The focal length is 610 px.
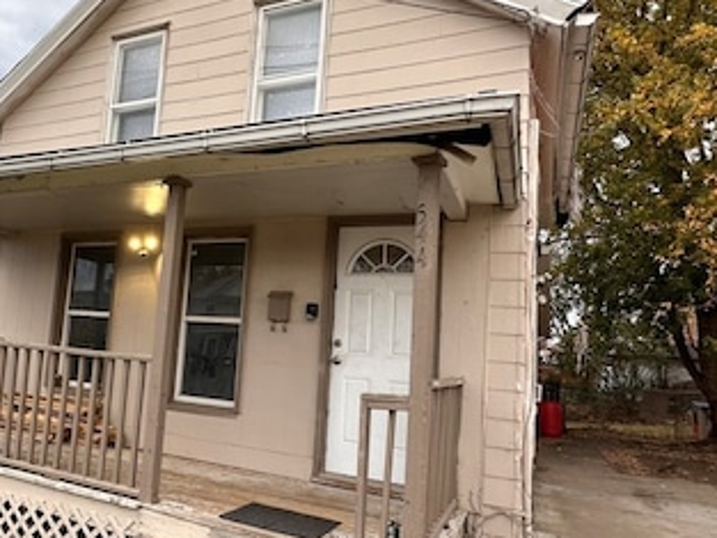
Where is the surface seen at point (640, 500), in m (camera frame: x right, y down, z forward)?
(3.31, 2.90, 8.57)

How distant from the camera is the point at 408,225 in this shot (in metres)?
5.38

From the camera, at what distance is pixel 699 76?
10.3m

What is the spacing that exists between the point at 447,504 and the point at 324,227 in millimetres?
2486

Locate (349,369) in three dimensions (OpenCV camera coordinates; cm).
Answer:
(-14, 87, 535)

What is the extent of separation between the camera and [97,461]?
4.67 meters

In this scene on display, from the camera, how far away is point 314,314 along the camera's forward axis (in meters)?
5.48

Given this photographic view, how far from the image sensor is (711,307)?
1279 centimetres

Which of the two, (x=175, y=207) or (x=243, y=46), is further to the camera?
(x=243, y=46)

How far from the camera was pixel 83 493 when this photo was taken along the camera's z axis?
3831 millimetres

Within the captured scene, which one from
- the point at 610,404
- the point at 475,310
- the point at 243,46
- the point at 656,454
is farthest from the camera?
the point at 610,404

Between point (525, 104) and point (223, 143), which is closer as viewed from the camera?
point (223, 143)

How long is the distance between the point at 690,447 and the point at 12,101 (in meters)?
13.1

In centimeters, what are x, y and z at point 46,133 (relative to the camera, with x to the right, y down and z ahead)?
(-369, -161, 653)

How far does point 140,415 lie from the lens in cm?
388

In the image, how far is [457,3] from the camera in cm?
541

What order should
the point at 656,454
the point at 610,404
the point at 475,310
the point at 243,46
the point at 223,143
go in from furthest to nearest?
the point at 610,404, the point at 656,454, the point at 243,46, the point at 475,310, the point at 223,143

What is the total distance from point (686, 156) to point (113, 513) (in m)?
10.9

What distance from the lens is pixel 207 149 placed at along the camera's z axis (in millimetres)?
3642

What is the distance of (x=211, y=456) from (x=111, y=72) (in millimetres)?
4312

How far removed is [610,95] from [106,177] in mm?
10652

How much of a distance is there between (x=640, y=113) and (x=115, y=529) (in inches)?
368

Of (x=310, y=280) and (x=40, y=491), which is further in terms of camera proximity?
(x=310, y=280)
